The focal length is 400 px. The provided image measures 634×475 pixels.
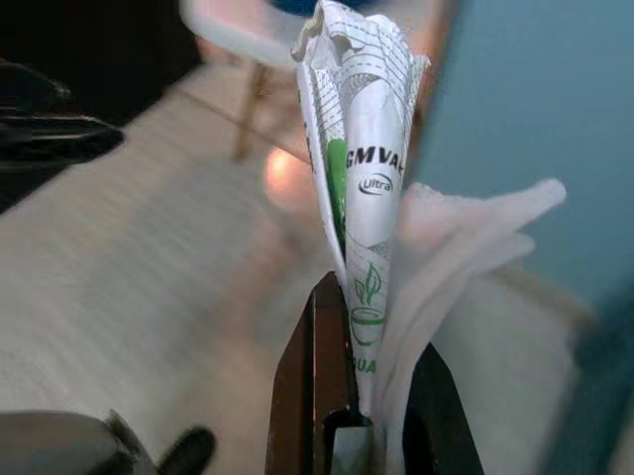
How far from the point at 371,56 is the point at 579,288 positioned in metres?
1.001

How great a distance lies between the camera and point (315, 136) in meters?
0.101

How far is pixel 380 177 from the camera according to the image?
7.9 centimetres

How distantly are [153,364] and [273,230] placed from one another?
1.301 ft

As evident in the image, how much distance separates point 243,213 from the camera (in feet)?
3.332

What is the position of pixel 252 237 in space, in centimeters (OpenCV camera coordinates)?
(-15.8, 1.0, 96.9)

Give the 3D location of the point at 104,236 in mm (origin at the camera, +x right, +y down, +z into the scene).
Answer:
(-517, 8, 969)

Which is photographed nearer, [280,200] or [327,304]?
[327,304]

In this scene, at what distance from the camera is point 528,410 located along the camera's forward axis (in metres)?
0.823

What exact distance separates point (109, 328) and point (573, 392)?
0.968m

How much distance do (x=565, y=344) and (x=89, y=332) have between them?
1021mm

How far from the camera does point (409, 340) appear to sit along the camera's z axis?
71 mm

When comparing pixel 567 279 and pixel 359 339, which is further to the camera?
pixel 567 279

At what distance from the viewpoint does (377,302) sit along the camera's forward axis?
0.243 feet

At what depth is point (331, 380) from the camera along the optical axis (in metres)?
0.067

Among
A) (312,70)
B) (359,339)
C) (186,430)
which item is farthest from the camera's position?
(186,430)

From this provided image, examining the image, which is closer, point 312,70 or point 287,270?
point 312,70

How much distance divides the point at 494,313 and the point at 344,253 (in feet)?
3.005

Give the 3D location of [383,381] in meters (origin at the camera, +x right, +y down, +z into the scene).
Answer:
(0.011, 0.025, 0.069)

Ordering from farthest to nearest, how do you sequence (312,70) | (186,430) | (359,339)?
(186,430)
(312,70)
(359,339)

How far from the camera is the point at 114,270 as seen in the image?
915 millimetres

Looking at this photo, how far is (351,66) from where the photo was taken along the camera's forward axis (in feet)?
0.318

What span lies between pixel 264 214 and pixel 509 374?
26.00 inches
